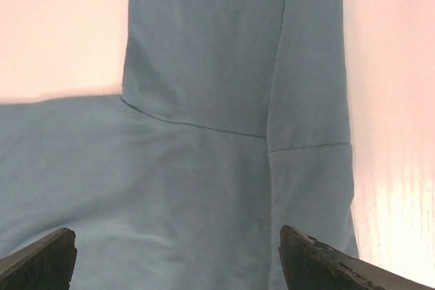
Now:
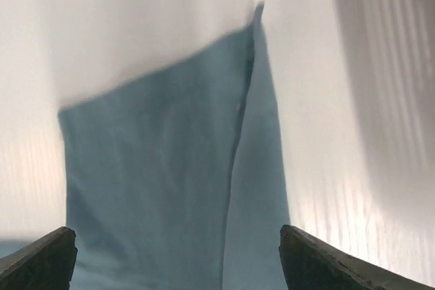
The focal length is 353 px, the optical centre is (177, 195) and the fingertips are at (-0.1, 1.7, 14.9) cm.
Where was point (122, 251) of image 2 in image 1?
[174, 95]
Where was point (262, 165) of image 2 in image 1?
out of view
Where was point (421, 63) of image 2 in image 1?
out of view
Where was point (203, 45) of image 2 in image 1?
out of view
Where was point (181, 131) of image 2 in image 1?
out of view
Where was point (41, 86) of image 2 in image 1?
out of view
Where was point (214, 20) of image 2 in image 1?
out of view
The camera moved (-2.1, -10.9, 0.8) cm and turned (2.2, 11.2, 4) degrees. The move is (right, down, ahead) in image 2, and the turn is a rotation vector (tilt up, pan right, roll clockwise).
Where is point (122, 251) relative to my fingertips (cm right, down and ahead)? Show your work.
Same point in image 1: (174, 95)
Lens distortion: small
Corrected for the turn = (174, 95) rotated by (-2.2, -11.2, -4) degrees = (98, 110)
Disparity in y = 110 - 251 = -141 px
Pixels from centre = 110 - 195 = -85 px
Depth = (focal length × move down - pixels from centre × move ahead) / disparity = (353 × (-10.9) - (-85) × 0.8) / (-141) = (-3847.7 - (-68)) / (-141) = -3779.7 / (-141) = 26.8 cm
Right of the camera = (x - centre x) × depth / focal length = (122 - 177) × 26.8 / 353 = -4.2 cm
Down from the camera = (y - centre y) × depth / focal length = (251 - 195) × 26.8 / 353 = 4.3 cm
Offset = (right, down, depth) - fingertips = (-4.2, 4.3, 26.8) - (-0.1, 1.7, 14.9) = (-4.1, 2.6, 11.9) cm
Is that point where the fingertips would close? no
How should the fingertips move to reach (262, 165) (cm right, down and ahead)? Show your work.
Same point in image 1: out of view, so can't triangulate
Estimated depth ≈ 24.4 cm
Right of the camera = (x - centre x) × depth / focal length = (262 - 177) × 24.4 / 353 = 5.9 cm
Down from the camera = (y - centre y) × depth / focal length = (165 - 195) × 24.4 / 353 = -2.1 cm
Offset = (right, down, depth) - fingertips = (5.9, -2.1, 24.4) - (-0.1, 1.7, 14.9) = (6.0, -3.8, 9.5) cm
Is that point where the fingertips would close? no
